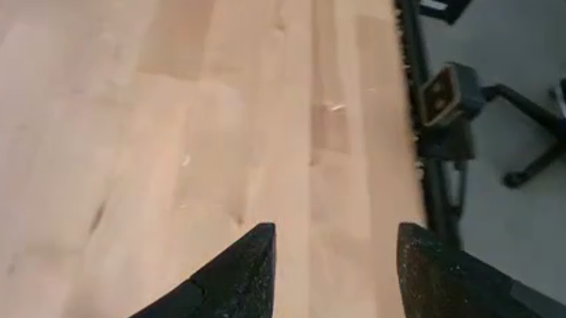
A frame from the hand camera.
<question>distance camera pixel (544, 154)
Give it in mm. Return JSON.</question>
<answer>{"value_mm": 1656}</answer>
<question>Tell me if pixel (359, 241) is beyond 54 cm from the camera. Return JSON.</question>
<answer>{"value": false}</answer>
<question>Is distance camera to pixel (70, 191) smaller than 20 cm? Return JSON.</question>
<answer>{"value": false}</answer>
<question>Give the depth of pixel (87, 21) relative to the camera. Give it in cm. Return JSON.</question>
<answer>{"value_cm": 35.8}</answer>
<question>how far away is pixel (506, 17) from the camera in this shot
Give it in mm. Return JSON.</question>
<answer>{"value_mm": 2133}</answer>
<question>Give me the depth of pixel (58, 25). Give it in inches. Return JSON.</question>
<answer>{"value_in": 13.7}</answer>
